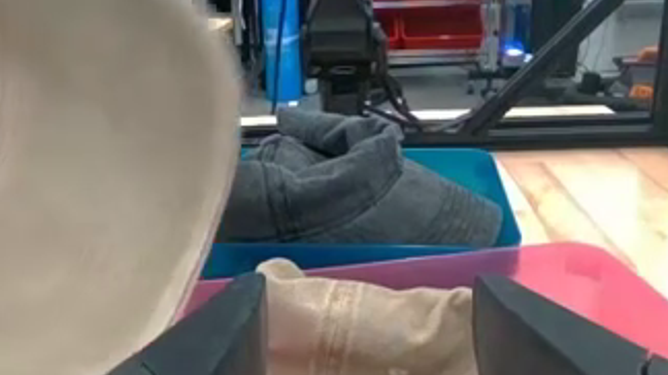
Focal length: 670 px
Nearer to camera: the spot at pixel (332,207), or the spot at pixel (314,52)? Answer in a sentence.
=> The spot at pixel (332,207) is in front.
Estimate depth: the spot at pixel (559,137). Tell me briefly.
=> Looks like 0.783 m.
Camera-to-spot at pixel (332,205) range? Tell me briefly.
=> 0.418 m or so.
depth from camera for the spot at pixel (427,369)
Answer in a sentence.
=> The spot at pixel (427,369) sits about 0.305 m away.
What depth would a depth sensor at the camera report for the spot at pixel (499,9)? Tell me briefly.
=> Depth: 4.274 m.
Determine the distance from the spot at pixel (332,207) to the spot at pixel (363,324). Answer in a sentence.
=> It's about 0.118 m.
Let me know the depth of the spot at pixel (363,324). Tell me briefly.
=> Maybe 0.313 m.
